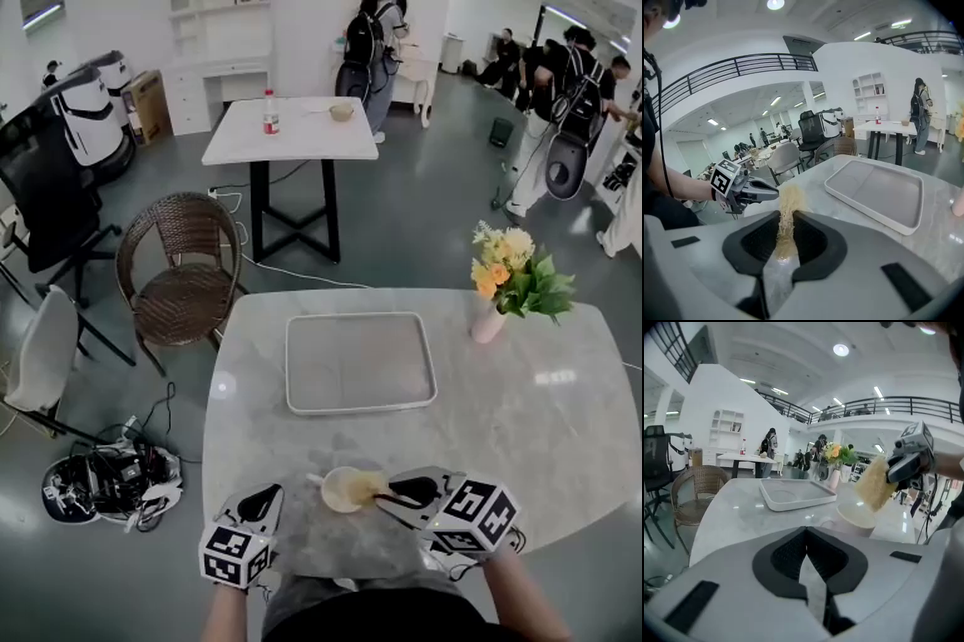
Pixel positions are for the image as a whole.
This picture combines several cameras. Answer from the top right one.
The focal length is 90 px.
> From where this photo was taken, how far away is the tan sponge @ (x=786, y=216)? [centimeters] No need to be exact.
I'd say 9 cm.
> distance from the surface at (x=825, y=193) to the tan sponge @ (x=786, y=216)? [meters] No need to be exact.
0.27 m or so.
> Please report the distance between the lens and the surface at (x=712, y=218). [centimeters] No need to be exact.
Maybe 123 cm.
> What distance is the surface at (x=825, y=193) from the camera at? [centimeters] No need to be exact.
About 34 cm.
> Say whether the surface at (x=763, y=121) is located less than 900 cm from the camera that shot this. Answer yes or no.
Yes
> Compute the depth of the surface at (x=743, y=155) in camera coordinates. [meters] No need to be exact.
Estimated at 2.71 m.
